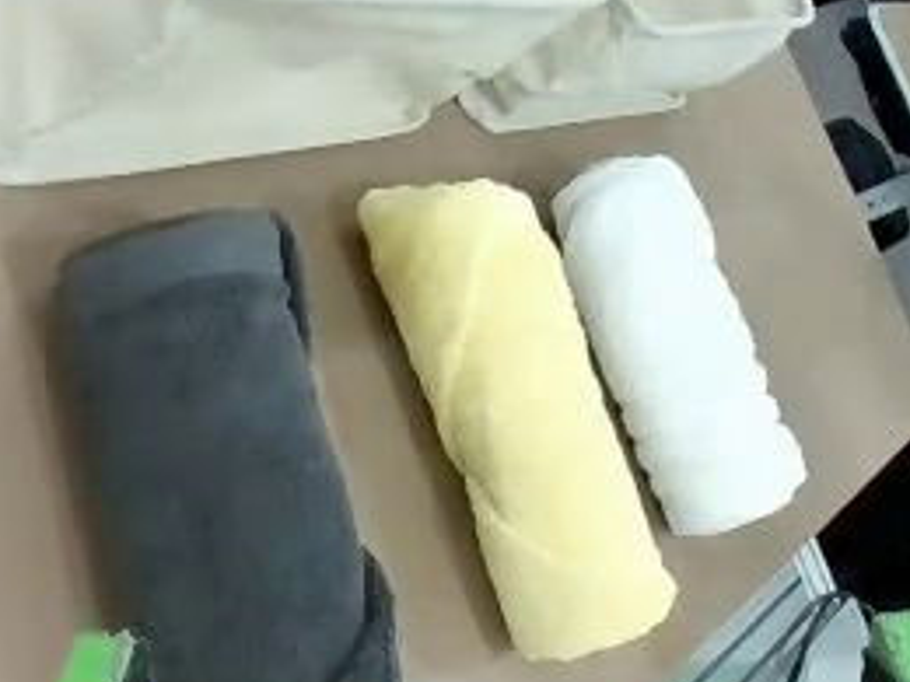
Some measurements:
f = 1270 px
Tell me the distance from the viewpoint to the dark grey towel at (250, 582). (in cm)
38.4 cm.
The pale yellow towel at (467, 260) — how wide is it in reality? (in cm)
7.2 cm.
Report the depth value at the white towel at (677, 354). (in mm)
661 mm.
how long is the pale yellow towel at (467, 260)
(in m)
0.212 m.
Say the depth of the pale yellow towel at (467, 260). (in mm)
547 mm.
